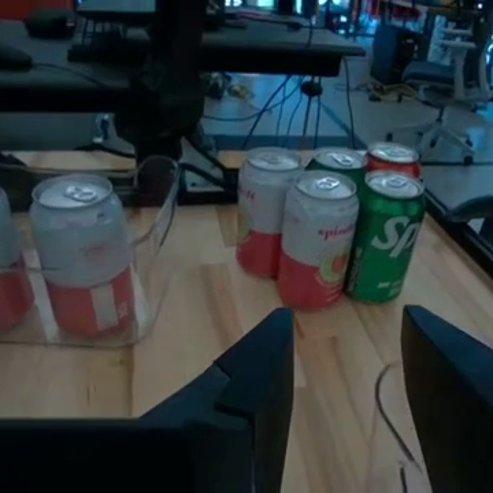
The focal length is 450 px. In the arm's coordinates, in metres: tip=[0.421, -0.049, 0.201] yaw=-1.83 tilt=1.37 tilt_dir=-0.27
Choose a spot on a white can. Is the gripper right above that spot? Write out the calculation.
White can: pixel (77, 211)
Spot straight below the gripper: below the image
Offset right in the image ≈ -0.159 m
Offset up in the image ≈ 0.194 m
Image right, in the arm's axes = (cos(yaw), sin(yaw)) = (cos(-1.83), sin(-1.83)) = (-0.256, -0.967)
Image up, in the arm's axes = (-sin(yaw), cos(yaw)) = (0.967, -0.256)
Move = offset right * image right + offset up * image up = -0.159 * (-0.256, -0.967) + 0.194 * (0.967, -0.256) = (0.228, 0.104) m
Goal = tip + move = (0.421, -0.049) + (0.228, 0.104) = (0.649, 0.055) m
Length of the move = sqrt(0.228^2 + 0.104^2) = 0.251 m
Lined up (within 0.02 m)? 0.251 >= 0.02, so no
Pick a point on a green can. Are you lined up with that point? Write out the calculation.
Green can: pixel (393, 200)
Spot straight below the gripper: below the image
Offset right in the image ≈ 0.080 m
Offset up in the image ≈ 0.268 m
Image right, in the arm's axes = (cos(yaw), sin(yaw)) = (cos(-1.83), sin(-1.83)) = (-0.256, -0.967)
Image up, in the arm's axes = (-sin(yaw), cos(yaw)) = (0.967, -0.256)
Move = offset right * image right + offset up * image up = 0.080 * (-0.256, -0.967) + 0.268 * (0.967, -0.256) = (0.239, -0.146) m
Goal = tip + move = (0.421, -0.049) + (0.239, -0.146) = (0.660, -0.195) m
Length of the move = sqrt(0.239^2 + (-0.146)^2) = 0.280 m
Lined up (within 0.02 m)? 0.280 >= 0.02, so no
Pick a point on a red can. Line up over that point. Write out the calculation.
Red can: pixel (393, 156)
Spot straight below the gripper: below the image
Offset right in the image ≈ 0.096 m
Offset up in the image ≈ 0.361 m
Image right, in the arm's axes = (cos(yaw), sin(yaw)) = (cos(-1.83), sin(-1.83)) = (-0.256, -0.967)
Image up, in the arm's axes = (-sin(yaw), cos(yaw)) = (0.967, -0.256)
Move = offset right * image right + offset up * image up = 0.096 * (-0.256, -0.967) + 0.361 * (0.967, -0.256) = (0.325, -0.185) m
Goal = tip + move = (0.421, -0.049) + (0.325, -0.185) = (0.746, -0.234) m
Length of the move = sqrt(0.325^2 + (-0.185)^2) = 0.374 m
Lined up already (within 0.02 m)? 0.374 >= 0.02, so no
